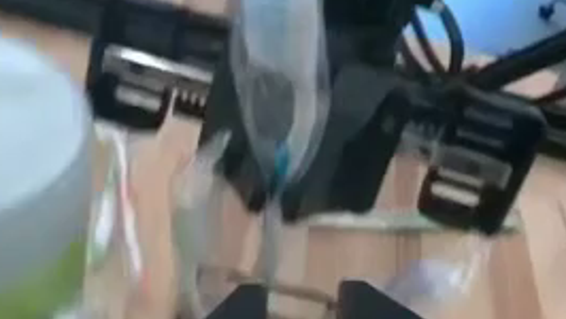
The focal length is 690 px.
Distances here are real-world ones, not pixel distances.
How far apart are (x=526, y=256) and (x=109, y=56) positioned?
1.287 feet

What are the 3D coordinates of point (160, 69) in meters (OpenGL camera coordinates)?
(-0.051, 0.037, -0.284)

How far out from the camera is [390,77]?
264mm

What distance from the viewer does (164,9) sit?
0.933ft

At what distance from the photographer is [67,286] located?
0.217 meters

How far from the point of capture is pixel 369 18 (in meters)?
0.287

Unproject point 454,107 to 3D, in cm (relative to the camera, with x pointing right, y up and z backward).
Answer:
(6.8, 2.0, -28.0)

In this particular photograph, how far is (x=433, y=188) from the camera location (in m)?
0.298

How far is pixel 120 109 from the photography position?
296mm

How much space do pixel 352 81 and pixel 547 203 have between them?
1.352 feet

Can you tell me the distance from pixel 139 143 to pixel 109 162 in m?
0.038

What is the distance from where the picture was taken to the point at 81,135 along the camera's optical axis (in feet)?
0.686

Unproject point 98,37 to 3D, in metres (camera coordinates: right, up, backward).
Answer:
(-0.074, 0.049, -0.276)

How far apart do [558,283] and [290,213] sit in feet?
1.254

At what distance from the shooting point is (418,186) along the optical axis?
0.590 m

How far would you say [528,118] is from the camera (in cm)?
27.1
